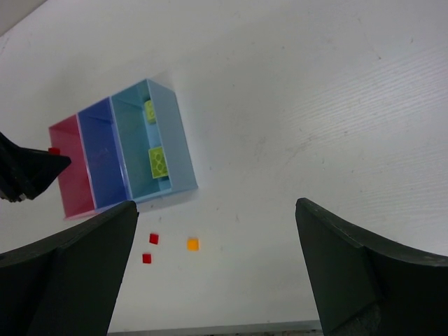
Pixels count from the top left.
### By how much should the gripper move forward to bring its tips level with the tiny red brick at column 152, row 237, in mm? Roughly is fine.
134

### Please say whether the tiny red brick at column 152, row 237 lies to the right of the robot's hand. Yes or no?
no

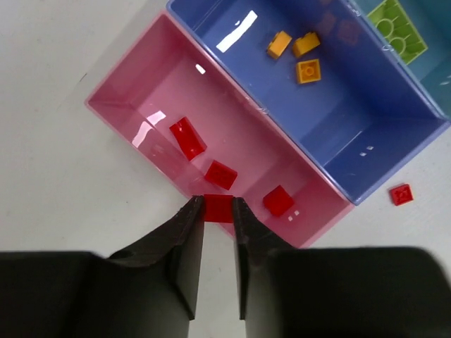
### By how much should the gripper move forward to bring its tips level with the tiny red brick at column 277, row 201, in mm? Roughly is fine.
49

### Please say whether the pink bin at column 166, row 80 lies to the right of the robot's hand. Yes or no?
no

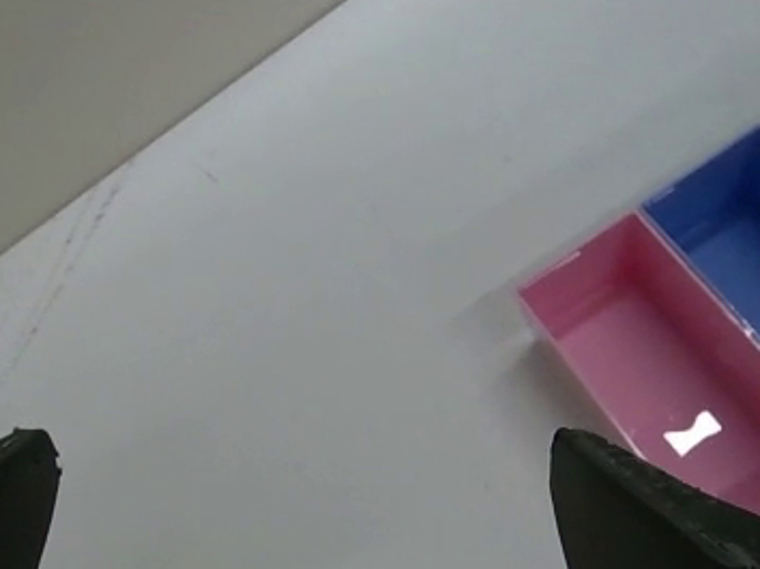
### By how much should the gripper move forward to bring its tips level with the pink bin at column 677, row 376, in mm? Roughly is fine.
193

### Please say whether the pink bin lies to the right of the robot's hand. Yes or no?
yes

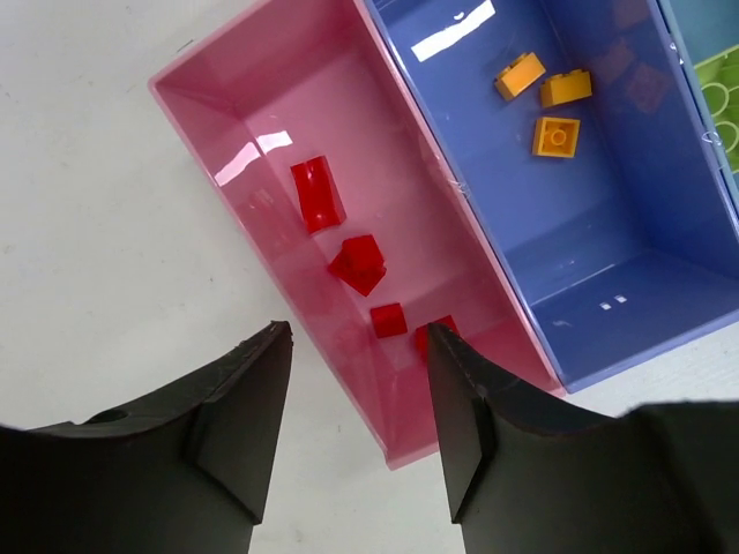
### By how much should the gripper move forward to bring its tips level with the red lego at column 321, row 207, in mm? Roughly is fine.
79

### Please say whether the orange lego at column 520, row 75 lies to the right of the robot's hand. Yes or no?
yes

